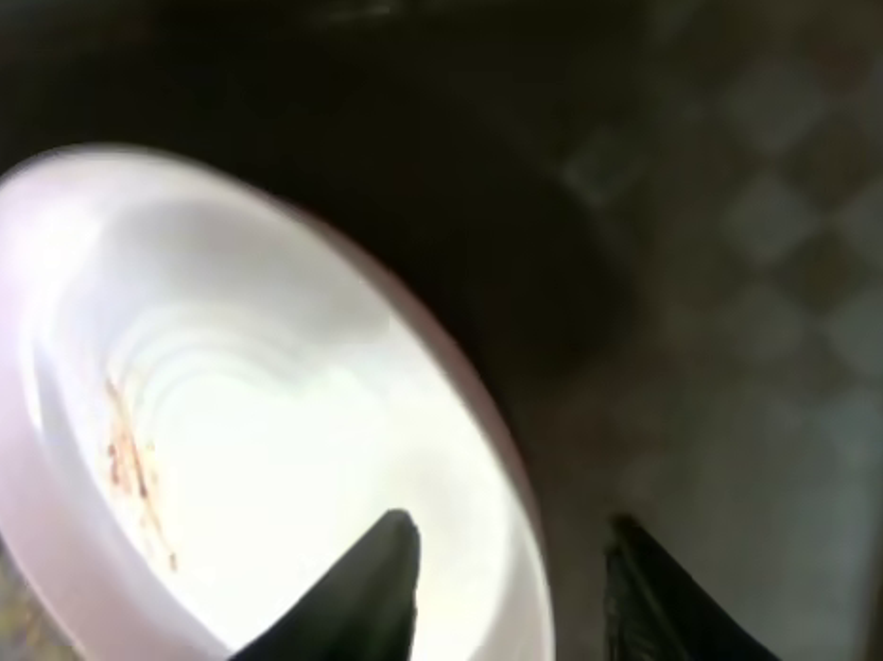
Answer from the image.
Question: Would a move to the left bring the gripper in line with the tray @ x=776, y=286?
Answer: no

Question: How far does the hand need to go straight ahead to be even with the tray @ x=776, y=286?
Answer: Roughly 2.8 cm.

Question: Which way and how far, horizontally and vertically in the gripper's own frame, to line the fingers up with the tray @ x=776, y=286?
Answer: Right: 4.7 cm and up: 3.2 cm.

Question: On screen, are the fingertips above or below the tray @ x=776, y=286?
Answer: Below.

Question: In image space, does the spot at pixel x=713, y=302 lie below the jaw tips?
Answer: No.

